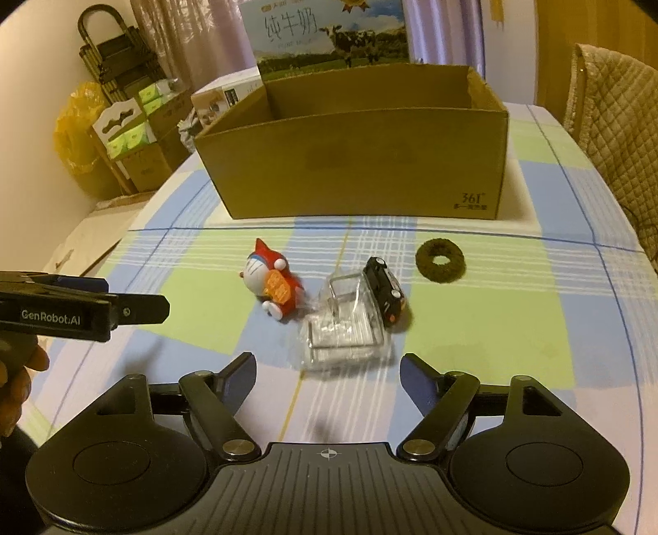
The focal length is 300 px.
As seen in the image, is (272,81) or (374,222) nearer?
(374,222)

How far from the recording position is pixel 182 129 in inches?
40.73

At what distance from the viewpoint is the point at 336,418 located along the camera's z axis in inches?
8.26

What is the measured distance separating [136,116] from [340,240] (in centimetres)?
152.5

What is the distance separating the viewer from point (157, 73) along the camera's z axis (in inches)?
55.64

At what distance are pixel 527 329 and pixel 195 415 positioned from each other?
25.0cm

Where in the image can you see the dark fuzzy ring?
(440, 261)

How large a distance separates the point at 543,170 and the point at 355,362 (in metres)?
0.385

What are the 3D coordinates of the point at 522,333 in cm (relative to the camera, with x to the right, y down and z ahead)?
(16.1, 3.9, 21.7)

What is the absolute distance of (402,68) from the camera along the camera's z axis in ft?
1.174

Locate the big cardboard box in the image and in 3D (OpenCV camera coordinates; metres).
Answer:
[362,165], at (0.034, -0.120, 0.291)

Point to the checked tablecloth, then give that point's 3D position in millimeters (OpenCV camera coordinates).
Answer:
(206, 305), at (-131, 21, 312)

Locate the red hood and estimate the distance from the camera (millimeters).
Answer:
(274, 288), 261 millimeters

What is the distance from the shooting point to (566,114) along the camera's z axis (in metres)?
0.454

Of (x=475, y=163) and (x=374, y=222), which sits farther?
(x=374, y=222)

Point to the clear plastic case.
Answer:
[346,325]

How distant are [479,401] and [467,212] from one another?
0.893 feet

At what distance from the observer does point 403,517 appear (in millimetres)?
39

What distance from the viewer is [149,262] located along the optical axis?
0.391m

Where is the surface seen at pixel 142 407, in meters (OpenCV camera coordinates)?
(-0.048, 0.031, 0.064)

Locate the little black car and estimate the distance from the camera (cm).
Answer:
[387, 290], 24.3 cm

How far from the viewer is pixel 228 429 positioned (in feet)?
0.210

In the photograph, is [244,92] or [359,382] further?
[244,92]
